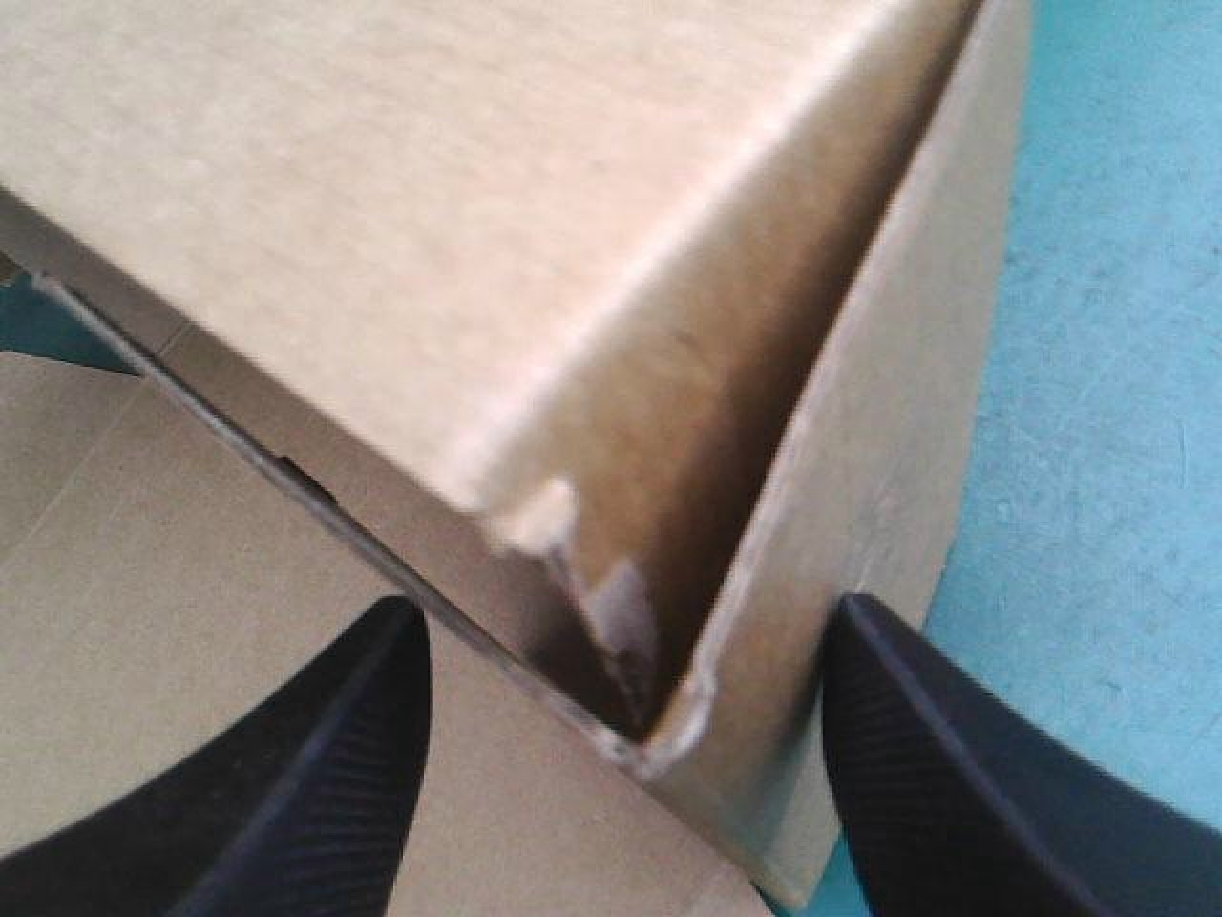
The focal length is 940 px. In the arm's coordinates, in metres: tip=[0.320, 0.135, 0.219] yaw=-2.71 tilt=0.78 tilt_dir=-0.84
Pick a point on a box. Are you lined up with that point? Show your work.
Box: at (545, 367)
Spot straight below the gripper: (758, 729)
Error right in the picture ≈ 0.009 m (measured in the arm's xy plane; from this camera angle, the point appears left of the landing spot)
Error up in the picture ≈ 0.016 m
Picture right, in the arm's axes = (cos(yaw), sin(yaw)) = (cos(-2.71), sin(-2.71)) = (-0.908, -0.418)
Picture up, in the arm's axes = (-sin(yaw), cos(yaw)) = (0.418, -0.908)
Move = error right × picture right + error up × picture up = 0.009 × (-0.908, -0.418) + 0.016 × (0.418, -0.908) = (-0.001, -0.018) m
Target = tip + move = (0.320, 0.135) + (-0.001, -0.018) = (0.319, 0.117) m
Length of the move = √((-0.001)² + (-0.018)²) = 0.018 m
Lined up (within 0.02 m)? 0.018 < 0.02, so yes
